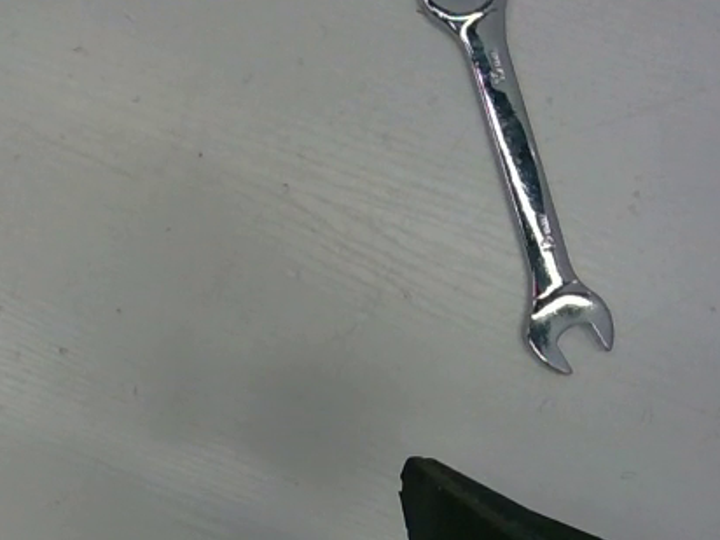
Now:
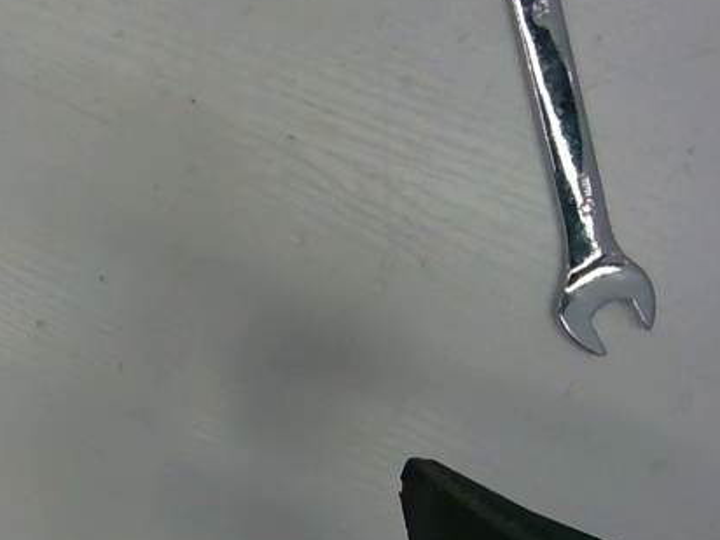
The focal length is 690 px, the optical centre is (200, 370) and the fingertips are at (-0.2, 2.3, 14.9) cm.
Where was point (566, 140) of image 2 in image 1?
[525, 186]
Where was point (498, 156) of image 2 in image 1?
[468, 200]
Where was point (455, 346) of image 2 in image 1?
[436, 369]
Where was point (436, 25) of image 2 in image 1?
[409, 90]
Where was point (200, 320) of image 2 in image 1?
[206, 348]
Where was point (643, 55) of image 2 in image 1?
[588, 114]
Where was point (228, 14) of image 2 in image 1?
[230, 83]
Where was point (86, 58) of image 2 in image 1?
[108, 120]
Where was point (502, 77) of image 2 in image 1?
[468, 133]
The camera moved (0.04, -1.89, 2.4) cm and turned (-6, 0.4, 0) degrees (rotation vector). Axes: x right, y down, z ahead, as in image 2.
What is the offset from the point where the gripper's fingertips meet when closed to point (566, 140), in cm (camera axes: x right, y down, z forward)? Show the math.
Same point in image 1: (525, 186)
Lens distortion: small
Without the rotation = (525, 186) rotated by (6, -0.4, 0) degrees = (530, 107)
Disparity in x = 530 - 566 = -36 px
Pixels from centre = 530 - 200 = 330 px
Depth = (focal length · move right - pixels from centre · move ahead) / disparity = (690 · 0.04 - 330 · 2.4) / (-36) = (27.6 - 792) / (-36) = -764.4 / (-36) = 21.2 cm
Right of the camera ≈ 11.4 cm
Down from the camera ≈ -7.1 cm
Offset = (right, down, depth) - fingertips = (11.4, -7.1, 21.2) - (-0.2, 2.3, 14.9) = (11.6, -9.4, 6.3) cm
Between the fingers? no
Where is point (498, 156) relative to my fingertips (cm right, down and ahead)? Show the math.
Same point in image 1: (468, 200)
Lens distortion: small
Without the rotation = (468, 200) rotated by (6, -0.4, 0) degrees = (471, 122)
Disparity in y = 122 - 156 = -34 px
Pixels from centre = 122 - 370 = -248 px
Depth = (focal length · move down - pixels from centre · move ahead) / disparity = (690 · (-1.89) - (-248) · 2.4) / (-34) = (-1304.1 - (-595.2)) / (-34) = -708.9 / (-34) = 20.8 cm
Right of the camera = (x - centre x) · depth / focal length = (498 - 200) · 20.8 / 690 = 9.0 cm
Down from the camera = (y - centre y) · depth / focal length = (156 - 370) · 20.8 / 690 = -6.5 cm
Offset = (right, down, depth) - fingertips = (9.0, -6.5, 20.8) - (-0.2, 2.3, 14.9) = (9.2, -8.8, 5.9) cm
Between the fingers? no
